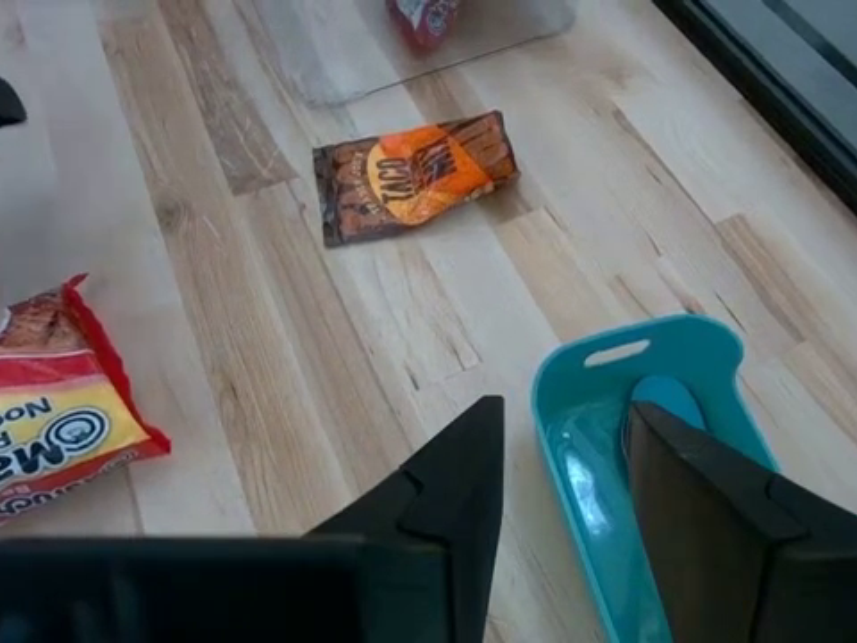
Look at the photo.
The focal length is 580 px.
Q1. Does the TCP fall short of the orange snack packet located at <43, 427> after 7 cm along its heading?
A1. yes

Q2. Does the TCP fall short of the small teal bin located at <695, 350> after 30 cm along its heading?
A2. no

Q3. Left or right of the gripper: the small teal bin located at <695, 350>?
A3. right

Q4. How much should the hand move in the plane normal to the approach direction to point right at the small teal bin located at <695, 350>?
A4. right by 7.6 cm, down by 5.6 cm

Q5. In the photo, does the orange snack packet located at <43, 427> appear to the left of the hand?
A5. yes

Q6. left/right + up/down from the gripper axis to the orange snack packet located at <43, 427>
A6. left by 20.7 cm, down by 6.9 cm

